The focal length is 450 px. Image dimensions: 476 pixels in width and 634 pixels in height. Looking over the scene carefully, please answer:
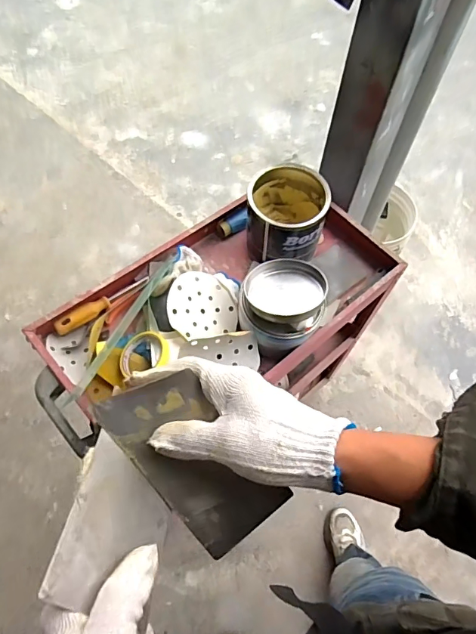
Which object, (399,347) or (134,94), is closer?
(399,347)

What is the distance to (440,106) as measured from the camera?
2154 mm

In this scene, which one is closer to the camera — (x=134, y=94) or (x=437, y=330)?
(x=437, y=330)

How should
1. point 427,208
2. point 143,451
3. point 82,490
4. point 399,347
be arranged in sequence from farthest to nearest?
point 427,208
point 399,347
point 143,451
point 82,490

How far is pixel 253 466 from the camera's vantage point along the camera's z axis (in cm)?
28.6

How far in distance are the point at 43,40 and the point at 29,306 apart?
4.801ft

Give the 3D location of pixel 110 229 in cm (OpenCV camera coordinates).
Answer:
(-49.8, -34.3, 178.2)

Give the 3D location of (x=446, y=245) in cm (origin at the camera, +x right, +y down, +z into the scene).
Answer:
(84.6, -29.2, 180.3)

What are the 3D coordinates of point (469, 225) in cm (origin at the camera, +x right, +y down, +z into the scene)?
(96.3, -38.0, 184.0)

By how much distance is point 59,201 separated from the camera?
1836mm

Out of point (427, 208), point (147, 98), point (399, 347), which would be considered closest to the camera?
point (399, 347)

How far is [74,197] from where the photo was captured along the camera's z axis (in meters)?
1.849

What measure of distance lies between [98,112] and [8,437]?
1.471 meters

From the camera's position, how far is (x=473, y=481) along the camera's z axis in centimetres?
27.9

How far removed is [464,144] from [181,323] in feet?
5.979

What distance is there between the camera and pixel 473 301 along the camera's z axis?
1.671m

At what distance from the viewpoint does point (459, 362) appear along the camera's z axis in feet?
5.141

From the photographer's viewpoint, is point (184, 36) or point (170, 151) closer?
point (170, 151)

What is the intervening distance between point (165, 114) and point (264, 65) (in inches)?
23.17

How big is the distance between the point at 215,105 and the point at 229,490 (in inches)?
81.65

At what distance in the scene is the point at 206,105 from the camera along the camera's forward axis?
2.100 meters

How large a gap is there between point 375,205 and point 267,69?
153.9 centimetres

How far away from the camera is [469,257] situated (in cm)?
177.5
